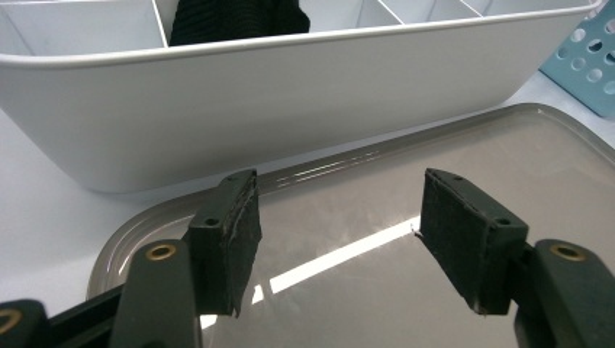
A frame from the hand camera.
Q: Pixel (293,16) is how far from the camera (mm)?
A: 144 mm.
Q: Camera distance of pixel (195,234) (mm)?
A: 68 mm.
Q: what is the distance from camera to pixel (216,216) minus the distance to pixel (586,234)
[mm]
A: -101 mm.
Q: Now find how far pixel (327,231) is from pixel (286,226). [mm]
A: 20 mm.
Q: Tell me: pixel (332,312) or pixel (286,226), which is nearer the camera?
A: Pixel (332,312).
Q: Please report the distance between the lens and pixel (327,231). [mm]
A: 150 mm.
